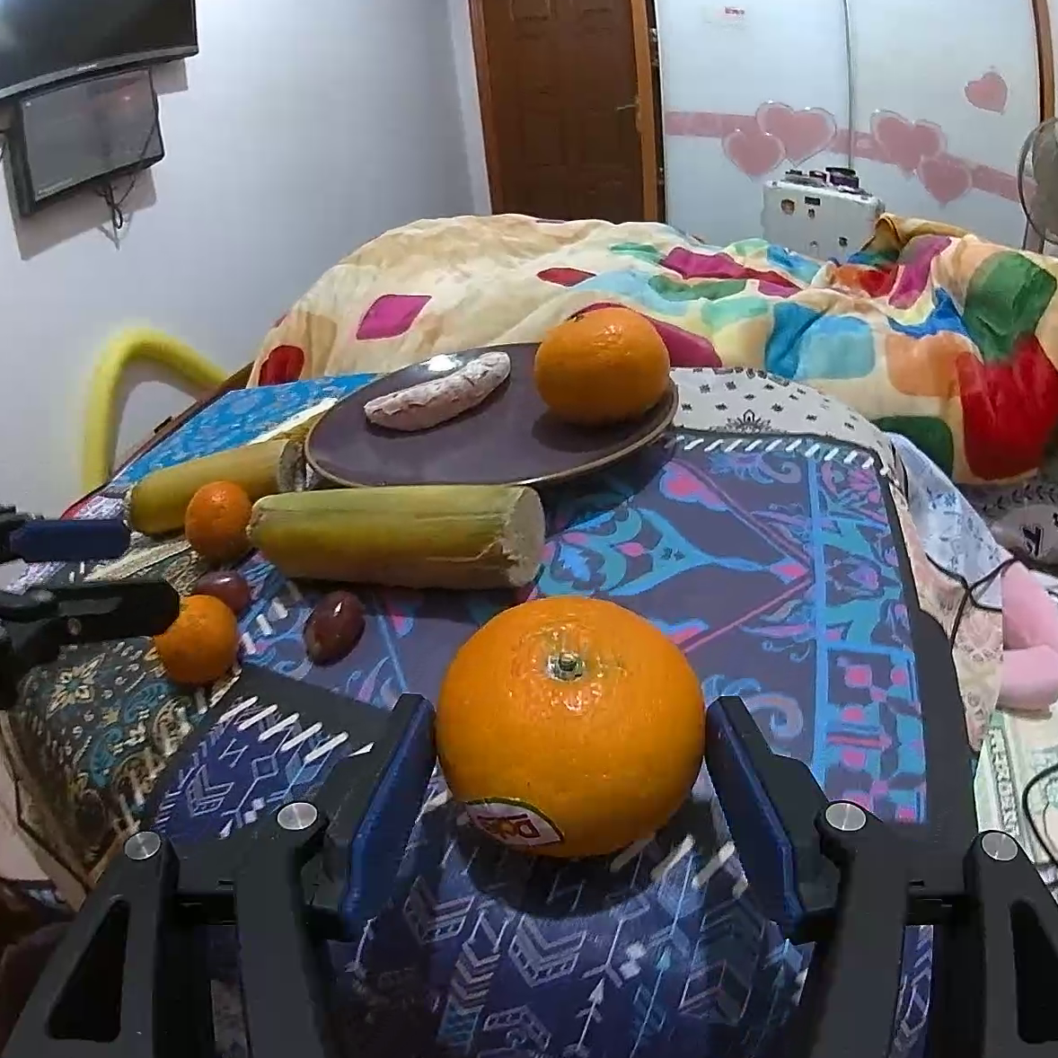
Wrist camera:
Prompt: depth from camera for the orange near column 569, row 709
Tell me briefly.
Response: Somewhere near 9.8 cm.

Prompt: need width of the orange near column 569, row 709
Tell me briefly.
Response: That'd be about 5.3 cm.

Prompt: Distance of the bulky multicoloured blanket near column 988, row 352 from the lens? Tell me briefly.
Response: It's roughly 44.9 cm from the lens.

